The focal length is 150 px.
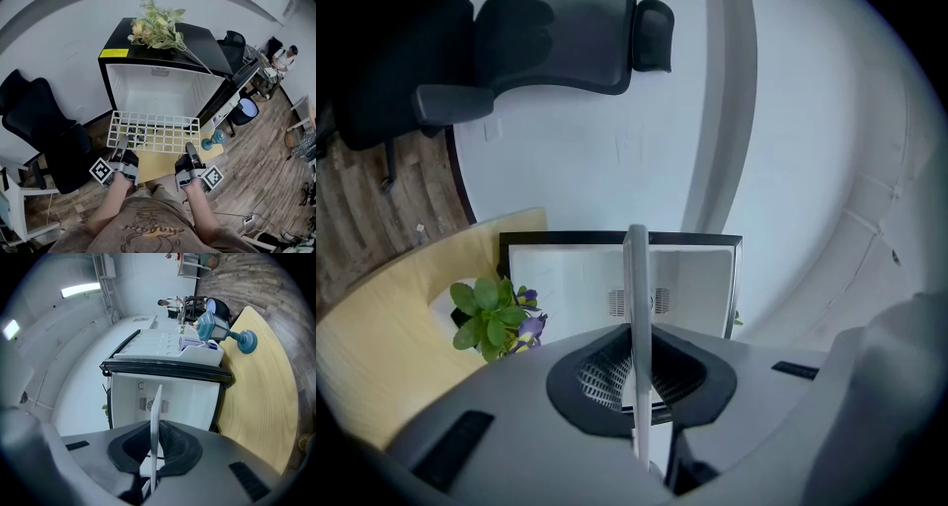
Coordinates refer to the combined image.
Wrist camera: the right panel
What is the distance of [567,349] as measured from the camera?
0.225ft

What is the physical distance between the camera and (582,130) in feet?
1.542

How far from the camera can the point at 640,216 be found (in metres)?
0.727

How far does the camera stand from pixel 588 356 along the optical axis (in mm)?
64

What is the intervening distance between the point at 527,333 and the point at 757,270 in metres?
1.278

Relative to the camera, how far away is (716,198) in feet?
2.202

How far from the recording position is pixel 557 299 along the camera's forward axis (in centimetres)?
38.5

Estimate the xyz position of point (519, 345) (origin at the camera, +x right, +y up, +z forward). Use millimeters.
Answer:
(-102, -83, 100)

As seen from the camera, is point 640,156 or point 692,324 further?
point 640,156

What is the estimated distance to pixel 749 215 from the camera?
62.0 cm

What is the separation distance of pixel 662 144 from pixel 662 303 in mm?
622

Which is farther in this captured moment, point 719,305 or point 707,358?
point 719,305

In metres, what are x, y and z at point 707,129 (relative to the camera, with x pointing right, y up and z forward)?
(0.322, 0.535, 0.495)

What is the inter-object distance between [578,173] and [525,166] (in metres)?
0.243

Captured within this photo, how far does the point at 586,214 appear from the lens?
683mm

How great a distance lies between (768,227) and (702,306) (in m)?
0.764

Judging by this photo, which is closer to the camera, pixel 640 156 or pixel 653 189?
pixel 640 156
